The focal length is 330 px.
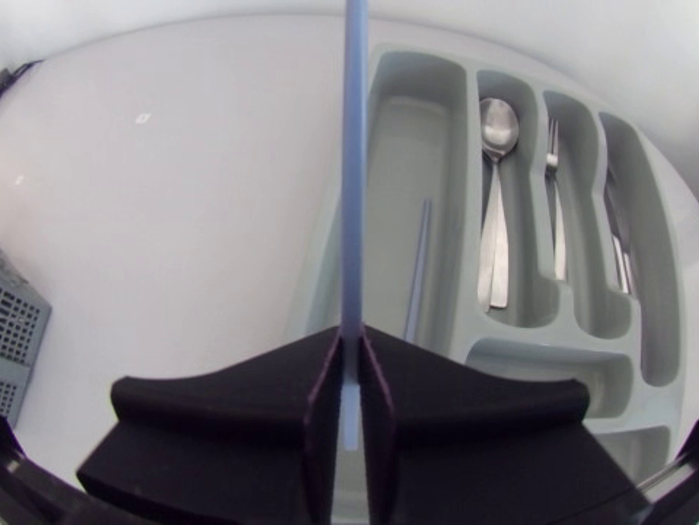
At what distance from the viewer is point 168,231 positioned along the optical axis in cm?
23.8

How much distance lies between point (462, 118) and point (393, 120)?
0.242ft

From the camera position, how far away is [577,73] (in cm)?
37.1

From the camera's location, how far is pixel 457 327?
0.528 feet

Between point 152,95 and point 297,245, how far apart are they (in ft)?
0.974

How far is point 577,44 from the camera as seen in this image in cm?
32.7

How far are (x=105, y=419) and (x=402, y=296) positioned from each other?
0.776 feet

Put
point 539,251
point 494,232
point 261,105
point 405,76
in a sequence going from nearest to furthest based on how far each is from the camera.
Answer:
point 539,251 → point 494,232 → point 405,76 → point 261,105

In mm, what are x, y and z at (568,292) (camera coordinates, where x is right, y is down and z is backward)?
(130, 19, -166)

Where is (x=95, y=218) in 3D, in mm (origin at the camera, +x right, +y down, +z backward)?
(-242, -39, -245)

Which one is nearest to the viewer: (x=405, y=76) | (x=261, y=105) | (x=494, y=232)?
(x=494, y=232)

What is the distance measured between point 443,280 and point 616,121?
0.262 metres

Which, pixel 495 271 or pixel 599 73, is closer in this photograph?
pixel 495 271

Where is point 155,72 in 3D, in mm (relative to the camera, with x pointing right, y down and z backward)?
(-272, -258, -344)

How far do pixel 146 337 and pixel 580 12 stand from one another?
629mm

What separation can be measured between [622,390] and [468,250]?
0.468 feet

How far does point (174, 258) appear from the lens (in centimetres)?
22.8

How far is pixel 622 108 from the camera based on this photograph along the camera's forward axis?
0.383m

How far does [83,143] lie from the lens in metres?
0.292

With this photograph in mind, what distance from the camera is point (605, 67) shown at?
1.109 ft

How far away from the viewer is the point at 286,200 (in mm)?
248

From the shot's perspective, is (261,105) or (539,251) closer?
(539,251)

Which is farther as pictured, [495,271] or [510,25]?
[510,25]
